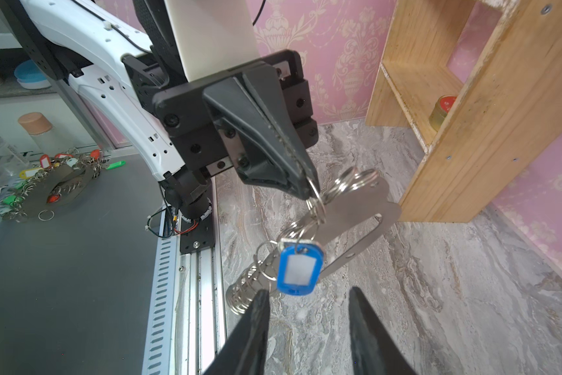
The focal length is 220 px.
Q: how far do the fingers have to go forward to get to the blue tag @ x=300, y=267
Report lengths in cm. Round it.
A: 1 centimetre
